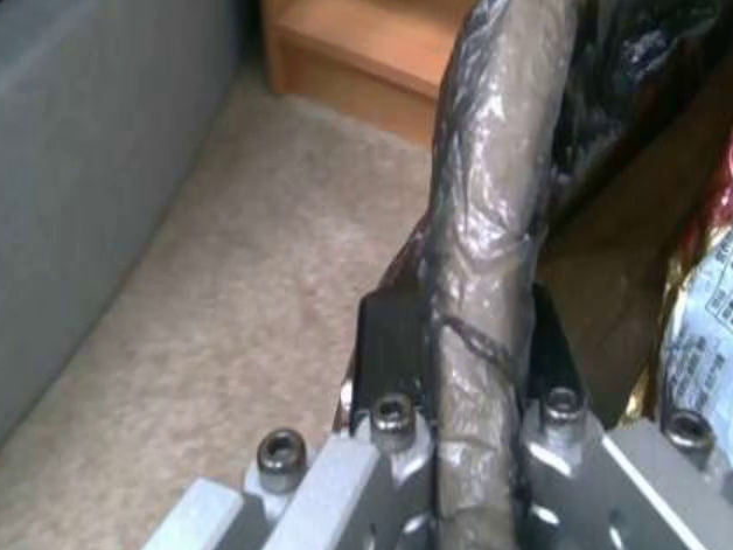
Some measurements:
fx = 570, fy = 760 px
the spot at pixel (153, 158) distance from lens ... 497 mm
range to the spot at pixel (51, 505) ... 403 mm
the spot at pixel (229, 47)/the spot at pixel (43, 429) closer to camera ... The spot at pixel (43, 429)
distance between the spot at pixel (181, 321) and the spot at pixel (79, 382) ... 81 mm
